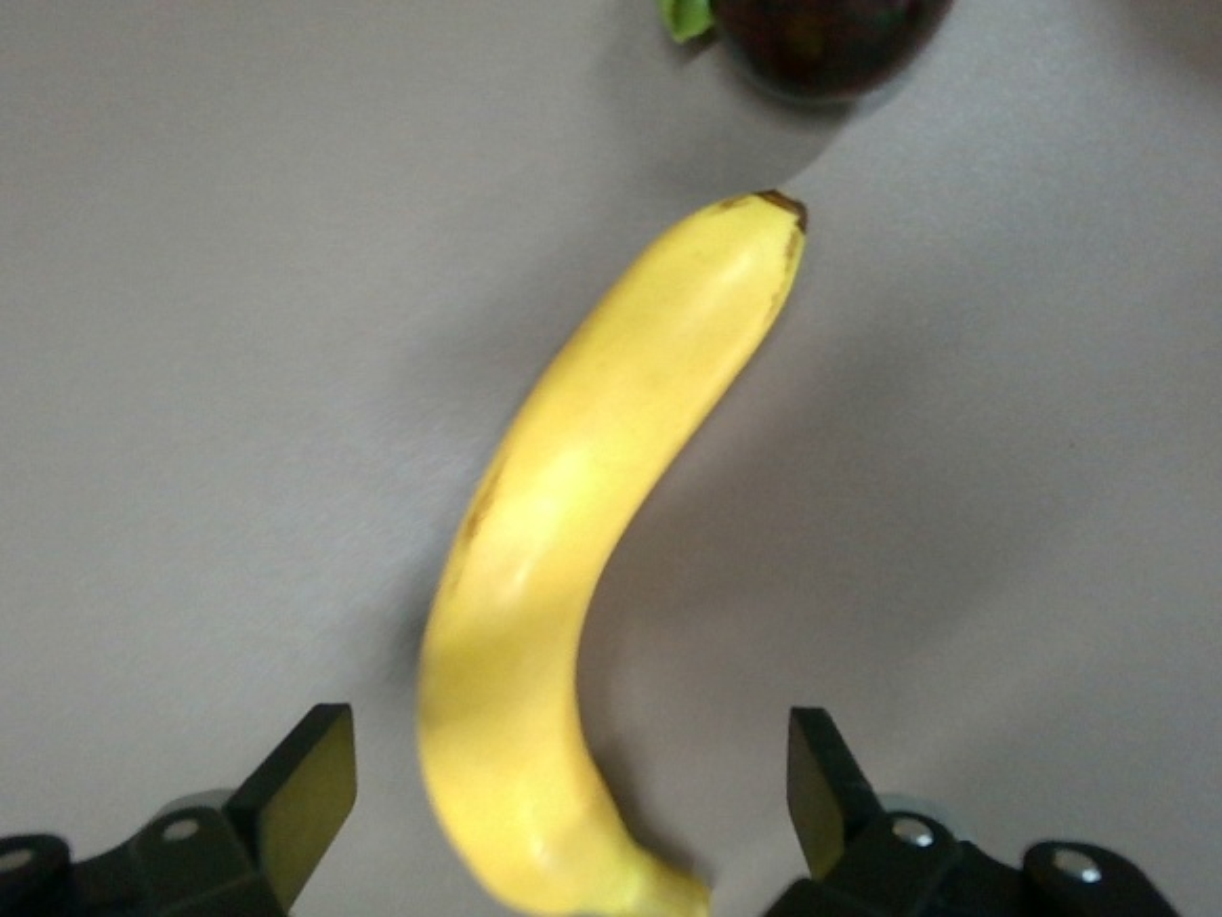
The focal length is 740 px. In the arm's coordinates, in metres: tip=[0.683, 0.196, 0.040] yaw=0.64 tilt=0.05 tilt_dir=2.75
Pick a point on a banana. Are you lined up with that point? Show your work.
Banana: at (575, 556)
Going straight down, the gripper lands at: (575, 723)
Offset right in the image ≈ 0.001 m
Offset up in the image ≈ 0.042 m
Image right, in the arm's axes = (cos(yaw), sin(yaw)) = (cos(0.64), sin(0.64)) = (0.802, 0.597)
Image up, in the arm's axes = (-sin(yaw), cos(yaw)) = (-0.597, 0.802)
Move = offset right × image right + offset up × image up = 0.001 × (0.802, 0.597) + 0.042 × (-0.597, 0.802) = (-0.024, 0.034) m
Target = tip + move = (0.683, 0.196) + (-0.024, 0.034) = (0.659, 0.230) m
Length of the move = √((-0.024)² + 0.034²) = 0.042 m
Lined up (within 0.02 m)? 0.042 ≥ 0.02, so no
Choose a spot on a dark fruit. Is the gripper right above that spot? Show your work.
Dark fruit: at (821, 29)
Going straight down, the gripper lands at: (575, 723)
Offset right in the image ≈ 0.055 m
Offset up in the image ≈ 0.151 m
Image right, in the arm's axes = (cos(yaw), sin(yaw)) = (cos(0.64), sin(0.64)) = (0.802, 0.597)
Image up, in the arm's axes = (-sin(yaw), cos(yaw)) = (-0.597, 0.802)
Move = offset right × image right + offset up × image up = 0.055 × (0.802, 0.597) + 0.151 × (-0.597, 0.802) = (-0.046, 0.154) m
Target = tip + move = (0.683, 0.196) + (-0.046, 0.154) = (0.637, 0.350) m
Length of the move = √((-0.046)² + 0.154²) = 0.161 m
Lined up (within 0.02 m)? 0.161 ≥ 0.02, so no
